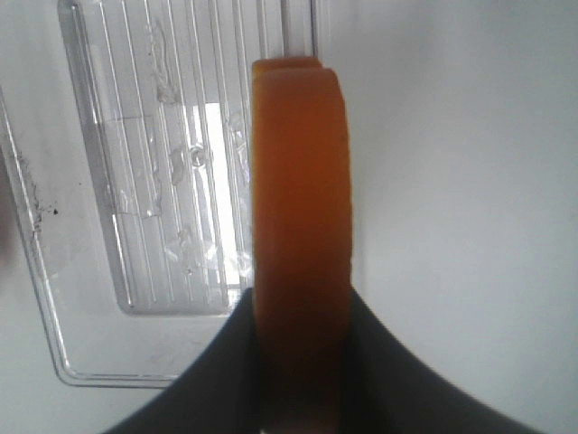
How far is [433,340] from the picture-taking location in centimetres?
24.8

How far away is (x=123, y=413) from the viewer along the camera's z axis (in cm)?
28.7

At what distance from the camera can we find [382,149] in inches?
8.72

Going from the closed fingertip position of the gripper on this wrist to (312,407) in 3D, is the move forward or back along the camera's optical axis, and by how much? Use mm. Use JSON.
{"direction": "back", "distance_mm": 33}

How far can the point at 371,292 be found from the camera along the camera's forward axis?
244 mm

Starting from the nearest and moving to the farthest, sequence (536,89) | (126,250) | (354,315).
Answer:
1. (354,315)
2. (536,89)
3. (126,250)

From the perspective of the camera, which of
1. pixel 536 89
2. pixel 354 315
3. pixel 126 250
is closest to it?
pixel 354 315

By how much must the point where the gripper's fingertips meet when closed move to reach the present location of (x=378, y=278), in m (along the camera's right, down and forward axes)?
(0.048, 0.010, 0.121)

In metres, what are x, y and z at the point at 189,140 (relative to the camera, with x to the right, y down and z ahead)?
(-0.051, -0.031, 0.230)

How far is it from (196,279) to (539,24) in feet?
0.684

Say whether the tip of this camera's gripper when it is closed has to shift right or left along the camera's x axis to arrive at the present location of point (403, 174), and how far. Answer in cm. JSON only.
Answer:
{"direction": "right", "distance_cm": 5.6}

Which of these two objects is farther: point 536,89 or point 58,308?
point 58,308

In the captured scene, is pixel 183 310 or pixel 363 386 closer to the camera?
pixel 363 386

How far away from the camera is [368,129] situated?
0.219 metres

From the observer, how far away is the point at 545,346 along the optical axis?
0.242 m

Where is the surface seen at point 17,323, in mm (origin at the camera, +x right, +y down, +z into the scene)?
(-164, 74, 276)

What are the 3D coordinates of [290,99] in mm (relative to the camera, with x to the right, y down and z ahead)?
(0, -19, 83)

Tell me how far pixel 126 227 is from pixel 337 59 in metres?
0.142

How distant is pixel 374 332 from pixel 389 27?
6.20 inches

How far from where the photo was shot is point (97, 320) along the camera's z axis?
0.269 m

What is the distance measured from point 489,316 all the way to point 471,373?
0.121 feet

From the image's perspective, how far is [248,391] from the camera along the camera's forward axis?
0.261ft

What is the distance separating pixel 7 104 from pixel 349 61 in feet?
0.579

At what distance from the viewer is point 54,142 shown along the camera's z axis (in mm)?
239

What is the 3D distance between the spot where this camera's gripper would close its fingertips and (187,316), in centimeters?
15.7

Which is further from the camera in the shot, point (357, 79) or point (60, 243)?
point (60, 243)

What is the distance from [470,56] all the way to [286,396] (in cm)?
17.6
